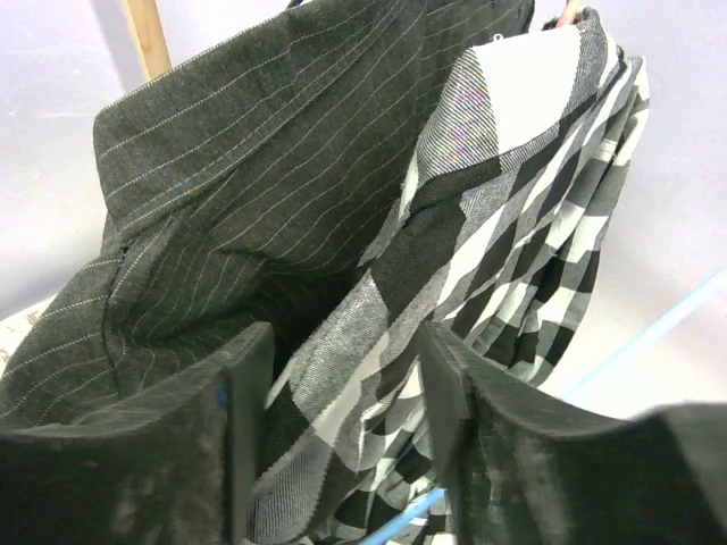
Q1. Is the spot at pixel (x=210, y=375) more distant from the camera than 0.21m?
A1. no

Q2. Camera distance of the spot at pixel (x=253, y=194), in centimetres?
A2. 17.5cm

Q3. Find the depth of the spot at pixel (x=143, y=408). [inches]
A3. 3.1in

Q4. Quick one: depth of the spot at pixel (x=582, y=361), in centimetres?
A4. 60.4cm

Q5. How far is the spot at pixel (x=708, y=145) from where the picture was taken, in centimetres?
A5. 36.6cm

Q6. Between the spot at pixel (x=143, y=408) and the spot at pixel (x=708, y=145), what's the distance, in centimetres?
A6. 45.2cm

